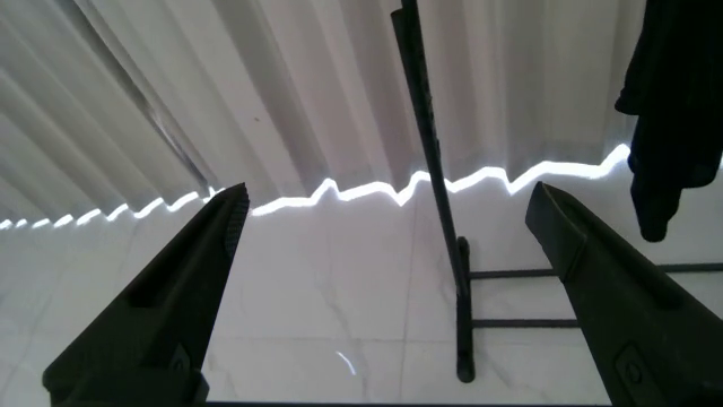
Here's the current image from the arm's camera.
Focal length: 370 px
Tell me the distance from the viewpoint to the spot at pixel (325, 45).
101 cm
Tell me the distance from the viewpoint to the spot at pixel (412, 256).
106 cm
Tell me the distance from the viewpoint to the spot at pixel (394, 294).
99 cm
